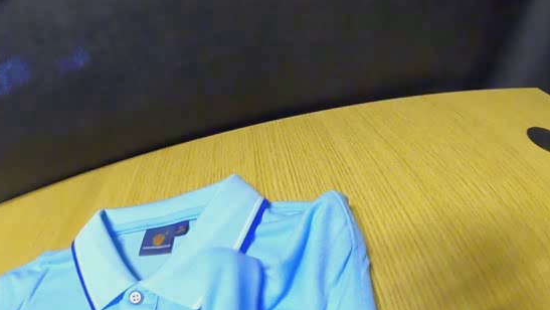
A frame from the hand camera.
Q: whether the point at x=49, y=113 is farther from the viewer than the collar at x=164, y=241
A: yes
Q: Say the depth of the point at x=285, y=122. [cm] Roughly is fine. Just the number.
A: 37
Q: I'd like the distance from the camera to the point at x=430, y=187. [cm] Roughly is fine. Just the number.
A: 24
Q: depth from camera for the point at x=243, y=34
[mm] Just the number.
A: 318
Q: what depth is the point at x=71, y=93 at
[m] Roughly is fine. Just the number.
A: 0.30
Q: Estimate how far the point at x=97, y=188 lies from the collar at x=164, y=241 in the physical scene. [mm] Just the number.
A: 156
